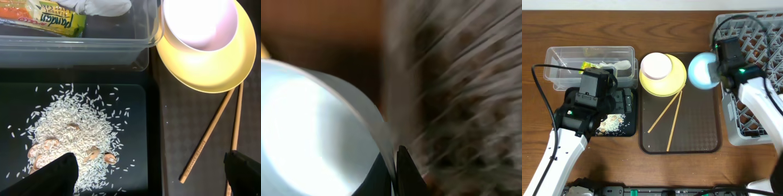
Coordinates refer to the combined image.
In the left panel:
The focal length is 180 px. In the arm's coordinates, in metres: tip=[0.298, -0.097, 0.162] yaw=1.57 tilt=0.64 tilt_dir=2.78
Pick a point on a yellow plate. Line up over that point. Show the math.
Yellow plate: pixel (213, 70)
Where the gripper would land: (119, 136)
Offset right in the image ≈ 0.152 m
Offset up in the image ≈ 0.108 m
Image right, in the arm's axes = (cos(yaw), sin(yaw)) = (cos(1.57), sin(1.57)) = (0.001, 1.000)
Image up, in the arm's axes = (-sin(yaw), cos(yaw)) = (-1.000, 0.001)
Move = offset right × image right + offset up × image up = 0.152 × (0.001, 1.000) + 0.108 × (-1.000, 0.001) = (-0.108, 0.152) m
Target = tip + move = (0.298, -0.097) + (-0.108, 0.152) = (0.190, 0.055) m
Length of the move = √((-0.108)² + 0.152²) = 0.186 m
Already lined up (within 0.02 m)? 0.186 ≥ 0.02, so no
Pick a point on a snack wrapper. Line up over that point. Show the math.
Snack wrapper: pixel (45, 16)
Where the gripper would land: (119, 136)
Offset right in the image ≈ -0.105 m
Offset up in the image ≈ 0.160 m
Image right, in the arm's axes = (cos(yaw), sin(yaw)) = (cos(1.57), sin(1.57)) = (0.001, 1.000)
Image up, in the arm's axes = (-sin(yaw), cos(yaw)) = (-1.000, 0.001)
Move = offset right × image right + offset up × image up = -0.105 × (0.001, 1.000) + 0.160 × (-1.000, 0.001) = (-0.160, -0.105) m
Target = tip + move = (0.298, -0.097) + (-0.160, -0.105) = (0.138, -0.202) m
Length of the move = √((-0.160)² + (-0.105)²) = 0.191 m
Already lined up (within 0.02 m)? 0.191 ≥ 0.02, so no
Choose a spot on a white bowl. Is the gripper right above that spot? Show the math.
White bowl: pixel (200, 19)
Where the gripper would land: (119, 136)
Offset right in the image ≈ 0.132 m
Offset up in the image ≈ 0.198 m
Image right, in the arm's axes = (cos(yaw), sin(yaw)) = (cos(1.57), sin(1.57)) = (0.001, 1.000)
Image up, in the arm's axes = (-sin(yaw), cos(yaw)) = (-1.000, 0.001)
Move = offset right × image right + offset up × image up = 0.132 × (0.001, 1.000) + 0.198 × (-1.000, 0.001) = (-0.198, 0.132) m
Target = tip + move = (0.298, -0.097) + (-0.198, 0.132) = (0.100, 0.035) m
Length of the move = √((-0.198)² + 0.132²) = 0.238 m
Lined up (within 0.02 m)? 0.238 ≥ 0.02, so no
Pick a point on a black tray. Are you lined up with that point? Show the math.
Black tray: pixel (1, 109)
Where the gripper would land: (119, 136)
Offset right in the image ≈ -0.151 m
Offset up in the image ≈ 0.034 m
Image right, in the arm's axes = (cos(yaw), sin(yaw)) = (cos(1.57), sin(1.57)) = (0.001, 1.000)
Image up, in the arm's axes = (-sin(yaw), cos(yaw)) = (-1.000, 0.001)
Move = offset right × image right + offset up × image up = -0.151 × (0.001, 1.000) + 0.034 × (-1.000, 0.001) = (-0.034, -0.151) m
Target = tip + move = (0.298, -0.097) + (-0.034, -0.151) = (0.264, -0.248) m
Length of the move = √((-0.034)² + (-0.151)²) = 0.155 m
Lined up (within 0.02 m)? 0.155 ≥ 0.02, so no
